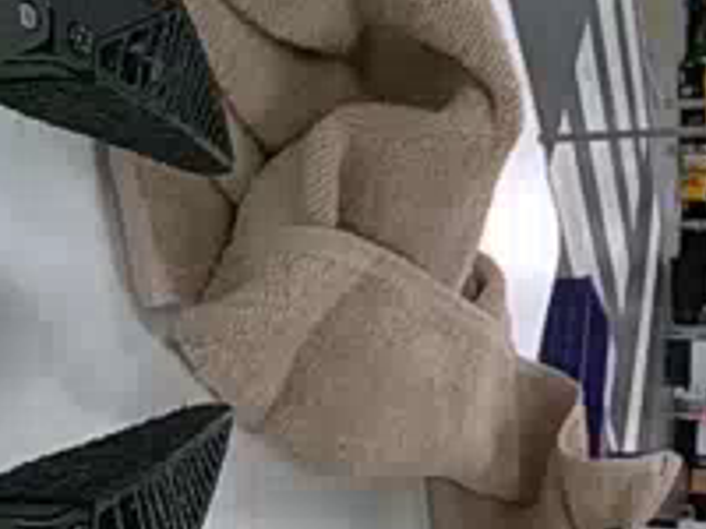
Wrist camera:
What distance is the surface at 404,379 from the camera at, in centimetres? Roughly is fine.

Depth: 28 centimetres.

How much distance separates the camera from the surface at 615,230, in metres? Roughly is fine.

It's 5.74 metres away.

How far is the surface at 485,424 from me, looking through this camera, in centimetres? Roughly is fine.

Estimated at 36 centimetres.

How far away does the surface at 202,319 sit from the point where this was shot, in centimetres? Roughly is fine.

23 centimetres from the camera.

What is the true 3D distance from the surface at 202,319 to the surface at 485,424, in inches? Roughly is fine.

That's roughly 7 inches.

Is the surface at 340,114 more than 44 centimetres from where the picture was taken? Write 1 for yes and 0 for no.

0

